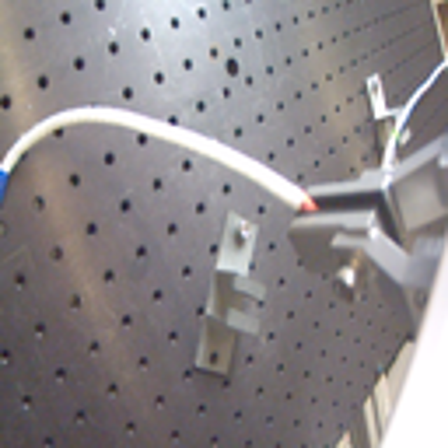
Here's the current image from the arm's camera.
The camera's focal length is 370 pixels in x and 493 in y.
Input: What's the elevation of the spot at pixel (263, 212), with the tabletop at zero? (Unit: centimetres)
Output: approx. 0.0 centimetres
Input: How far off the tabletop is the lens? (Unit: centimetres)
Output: approx. 22.6 centimetres
